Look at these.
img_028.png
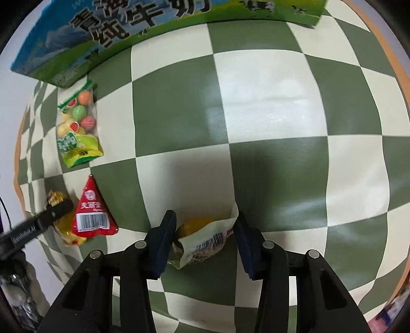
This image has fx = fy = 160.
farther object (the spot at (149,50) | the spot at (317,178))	spot at (149,50)
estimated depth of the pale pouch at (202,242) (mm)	95
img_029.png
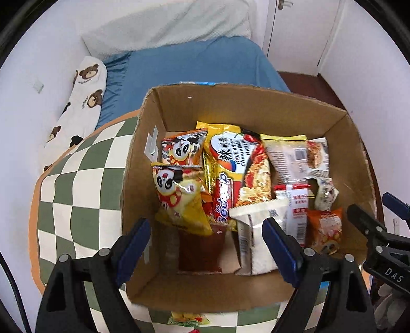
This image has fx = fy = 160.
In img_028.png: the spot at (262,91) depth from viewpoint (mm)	106
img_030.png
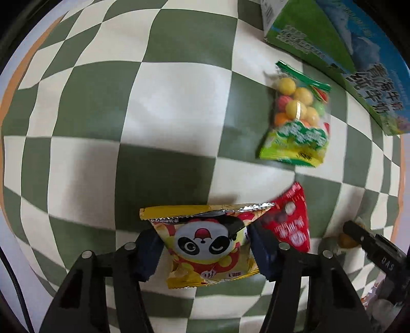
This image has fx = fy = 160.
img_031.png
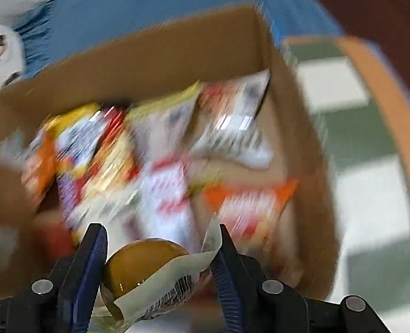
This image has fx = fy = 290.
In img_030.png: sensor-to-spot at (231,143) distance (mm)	110
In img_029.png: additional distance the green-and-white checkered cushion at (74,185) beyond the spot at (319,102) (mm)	47
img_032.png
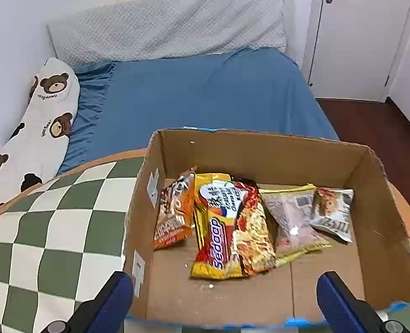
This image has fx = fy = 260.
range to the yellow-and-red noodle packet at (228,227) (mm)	318
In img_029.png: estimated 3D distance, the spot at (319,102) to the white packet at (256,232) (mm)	210
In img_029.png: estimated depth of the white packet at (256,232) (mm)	163
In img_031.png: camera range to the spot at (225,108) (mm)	294
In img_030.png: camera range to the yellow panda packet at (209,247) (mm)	85
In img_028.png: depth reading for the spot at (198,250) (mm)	96
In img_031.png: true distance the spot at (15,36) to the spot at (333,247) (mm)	1704
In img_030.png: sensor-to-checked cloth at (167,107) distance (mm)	101
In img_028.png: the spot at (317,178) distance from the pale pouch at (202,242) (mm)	98
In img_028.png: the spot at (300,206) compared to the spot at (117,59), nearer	spot at (300,206)
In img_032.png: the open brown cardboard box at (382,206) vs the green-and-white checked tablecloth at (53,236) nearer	open brown cardboard box
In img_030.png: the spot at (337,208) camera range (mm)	130
